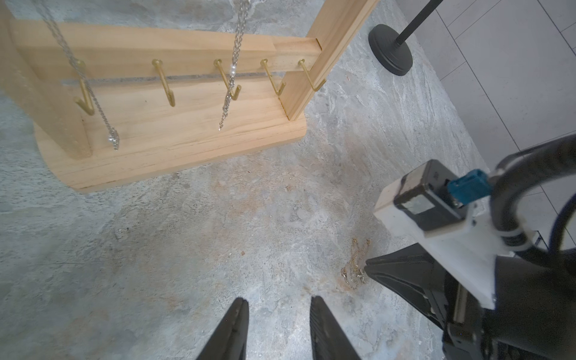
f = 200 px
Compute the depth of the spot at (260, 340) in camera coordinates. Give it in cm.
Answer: 17.7 centimetres
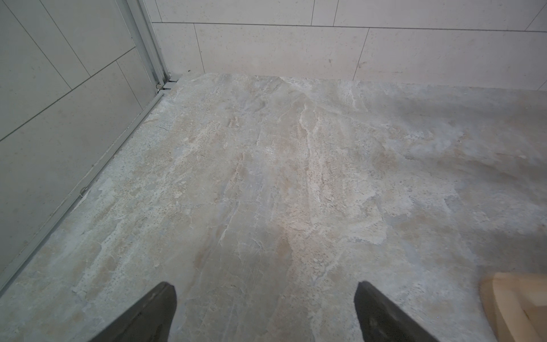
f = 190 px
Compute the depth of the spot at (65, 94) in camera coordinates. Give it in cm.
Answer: 23.7 centimetres
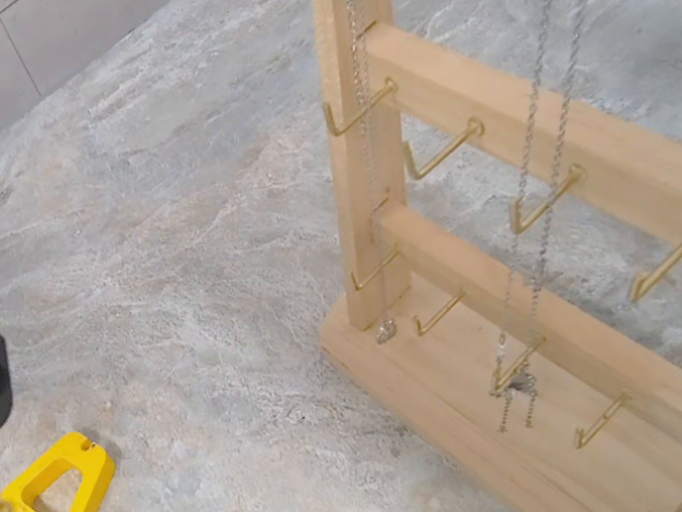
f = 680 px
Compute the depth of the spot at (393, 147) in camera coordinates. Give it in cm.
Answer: 34.4 centimetres
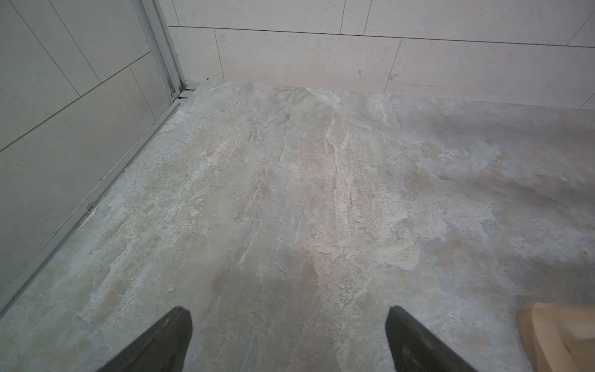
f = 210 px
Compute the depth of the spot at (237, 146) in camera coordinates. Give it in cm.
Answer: 25.8 centimetres
